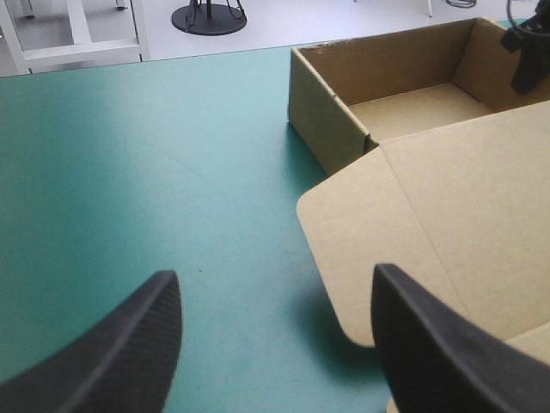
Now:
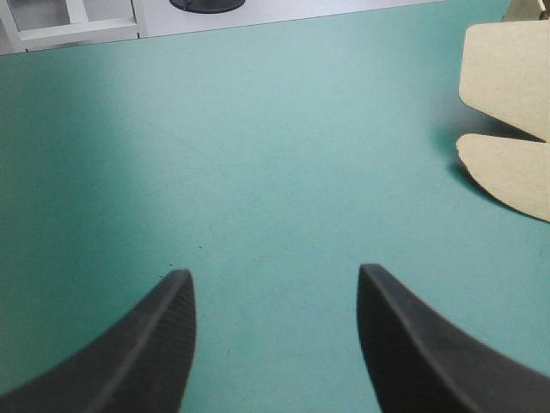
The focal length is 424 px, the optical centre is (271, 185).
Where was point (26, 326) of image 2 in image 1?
[23, 349]
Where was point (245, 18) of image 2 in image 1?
[247, 41]
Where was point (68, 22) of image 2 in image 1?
[72, 43]
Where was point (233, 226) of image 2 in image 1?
[232, 249]
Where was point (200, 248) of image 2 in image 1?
[200, 271]
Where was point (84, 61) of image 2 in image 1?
[88, 83]
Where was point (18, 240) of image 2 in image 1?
[18, 261]
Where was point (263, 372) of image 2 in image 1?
[261, 398]
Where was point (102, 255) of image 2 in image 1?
[101, 277]
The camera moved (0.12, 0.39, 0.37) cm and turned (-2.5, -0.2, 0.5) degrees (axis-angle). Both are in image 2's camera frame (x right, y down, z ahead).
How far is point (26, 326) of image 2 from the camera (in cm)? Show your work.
In image 1: (23, 349)
Lens distortion: small
Without the rotation = (23, 349) rotated by (2.5, 0.2, -0.5) degrees = (30, 330)
Shift in x = 30 - 26 = 4 px, too small to triangulate
Estimated depth: about 31.5 cm
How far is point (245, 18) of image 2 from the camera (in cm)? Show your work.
In image 1: (247, 41)
Lens distortion: small
Without the rotation = (247, 41) rotated by (2.5, 0.2, -0.5) degrees = (247, 20)
Shift in x = 247 - 245 = 2 px, too small to triangulate
Estimated depth: about 284.2 cm
